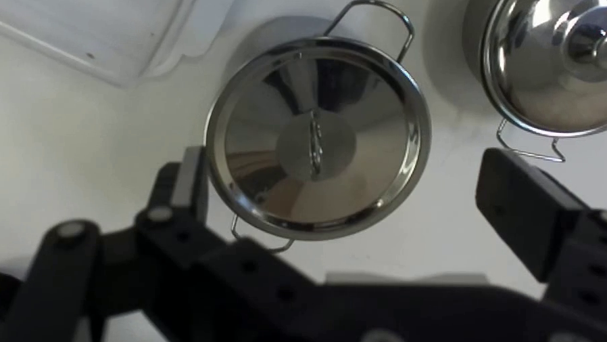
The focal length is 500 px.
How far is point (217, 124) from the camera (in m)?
0.217
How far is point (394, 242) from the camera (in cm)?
32.1
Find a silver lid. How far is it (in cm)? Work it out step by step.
Position in the image: (363, 169)
Edge pixels: (302, 38), (335, 237)
Size in the image = sqrt((335 - 302)**2 + (237 - 38)**2) = 202 px
Actual size ~ 9.0 cm
Depth = focal length * actual size / size in the image = 500 * 9.0 / 202 = 22.3 cm
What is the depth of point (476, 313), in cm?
8.9
